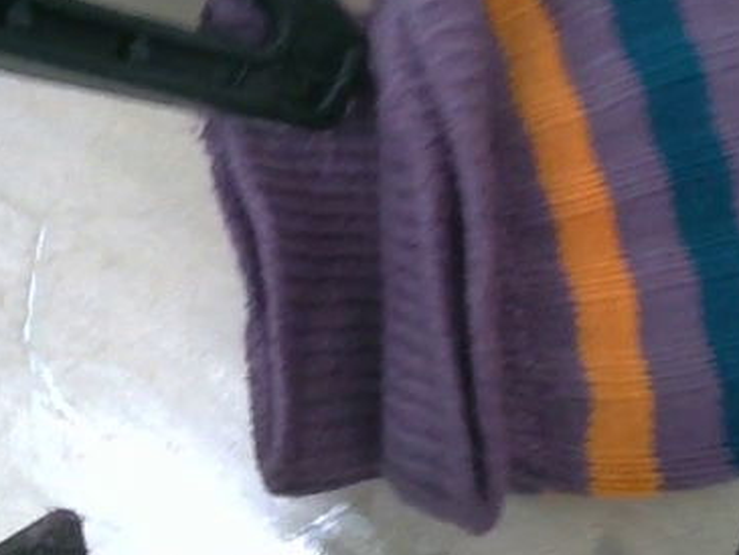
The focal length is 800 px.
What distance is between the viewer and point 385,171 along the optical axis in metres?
0.110

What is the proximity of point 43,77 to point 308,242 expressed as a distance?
0.040m

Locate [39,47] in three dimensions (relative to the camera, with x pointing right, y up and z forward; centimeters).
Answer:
(-3.7, 2.5, 9.0)

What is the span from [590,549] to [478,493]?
3.1 cm

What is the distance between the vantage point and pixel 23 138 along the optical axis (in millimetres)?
160

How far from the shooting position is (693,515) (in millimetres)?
115

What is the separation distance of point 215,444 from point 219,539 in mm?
16

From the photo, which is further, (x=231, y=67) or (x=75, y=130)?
(x=75, y=130)

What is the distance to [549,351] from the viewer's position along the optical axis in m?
0.115

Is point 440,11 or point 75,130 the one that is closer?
point 440,11

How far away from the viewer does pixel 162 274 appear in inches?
5.77

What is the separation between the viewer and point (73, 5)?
3.61 inches

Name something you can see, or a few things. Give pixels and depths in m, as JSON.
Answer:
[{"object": "sock", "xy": [733, 154], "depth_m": 0.115}]

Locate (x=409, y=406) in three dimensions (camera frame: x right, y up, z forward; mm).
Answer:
(5, -17, 107)

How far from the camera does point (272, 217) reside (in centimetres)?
11.0

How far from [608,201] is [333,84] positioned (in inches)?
1.76

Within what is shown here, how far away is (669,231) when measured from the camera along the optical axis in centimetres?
11.5
